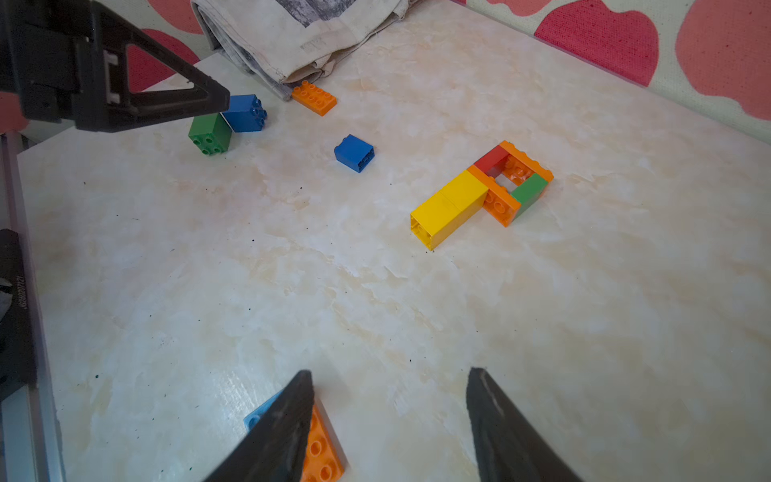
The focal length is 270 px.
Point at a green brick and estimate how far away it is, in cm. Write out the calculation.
Pixel: (210, 133)
Endpoints: (196, 145), (225, 122)
Size in pixels = sqrt((225 - 196)**2 + (145 - 122)**2) = 37 px
True size ~ 4.7 cm
Distance = focal length * true size / size in pixels = 270 * 4.7 / 37 = 34.3 cm
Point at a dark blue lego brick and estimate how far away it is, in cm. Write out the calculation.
Pixel: (354, 153)
Endpoints: (340, 144), (369, 162)
Size in pixels = sqrt((369 - 340)**2 + (162 - 144)**2) = 34 px
True size ~ 4.2 cm
Distance = focal length * true size / size in pixels = 270 * 4.2 / 34 = 33.4 cm
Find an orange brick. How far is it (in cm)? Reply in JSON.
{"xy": [319, 101], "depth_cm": 38.0}
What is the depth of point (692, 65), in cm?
33.6
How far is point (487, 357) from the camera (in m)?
0.23
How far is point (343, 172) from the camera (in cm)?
33.6
